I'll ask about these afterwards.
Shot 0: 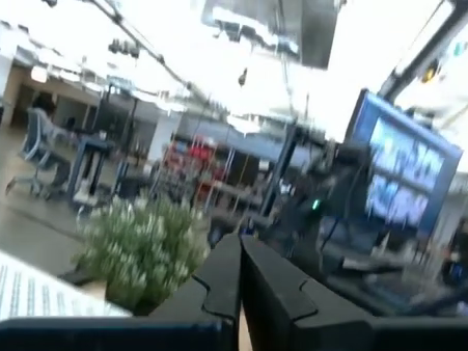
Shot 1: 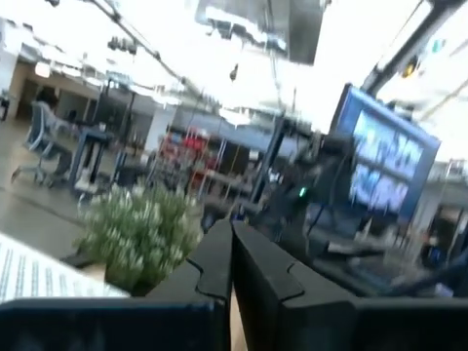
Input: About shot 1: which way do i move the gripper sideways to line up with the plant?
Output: Left
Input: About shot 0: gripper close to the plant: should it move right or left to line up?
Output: Left
